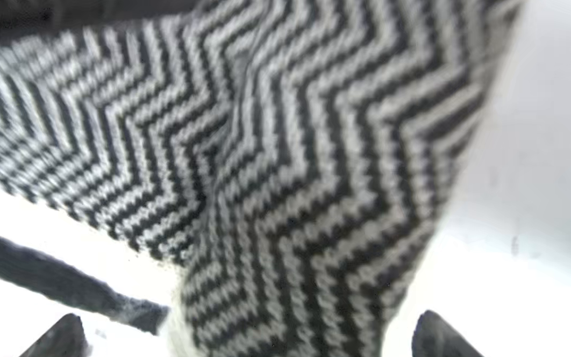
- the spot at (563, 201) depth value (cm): 18.9
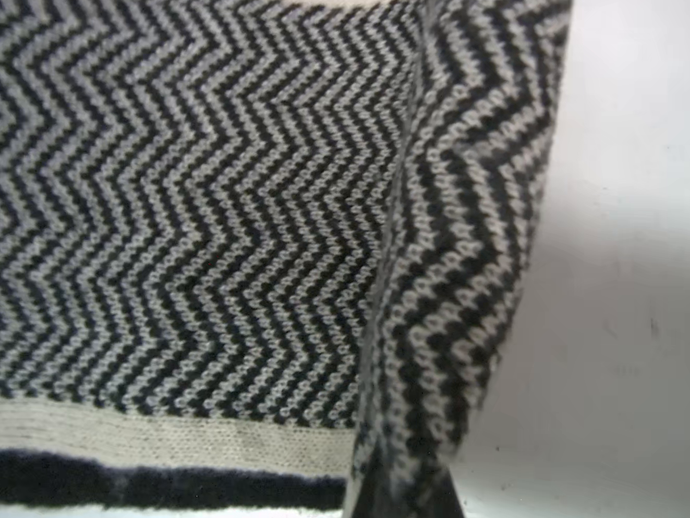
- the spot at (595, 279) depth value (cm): 15.1
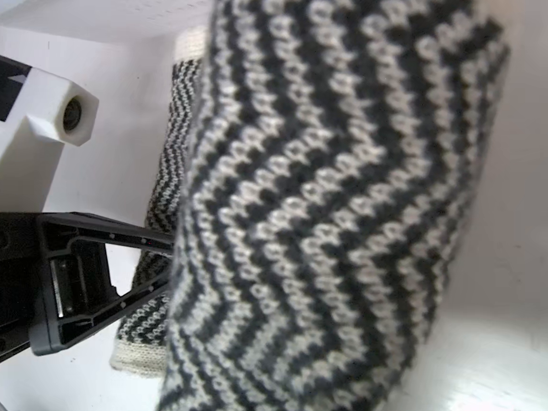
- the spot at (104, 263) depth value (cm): 19.2
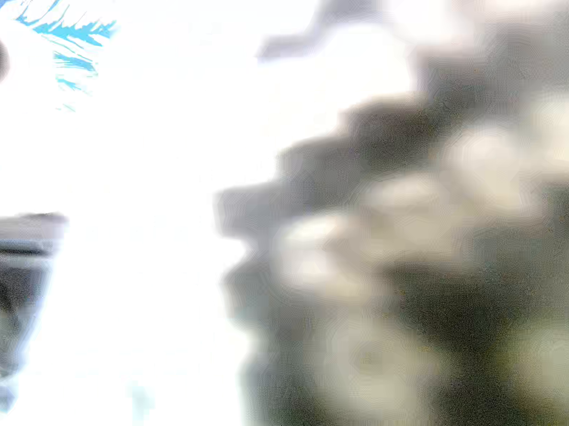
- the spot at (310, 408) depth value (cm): 6.3
